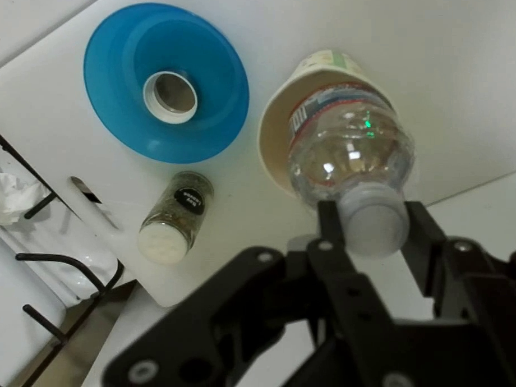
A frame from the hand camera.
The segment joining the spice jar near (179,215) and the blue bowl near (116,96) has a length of eleven centimetres.
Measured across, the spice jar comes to four centimetres.
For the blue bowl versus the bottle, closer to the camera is the bottle.
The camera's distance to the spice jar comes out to thirty-three centimetres.
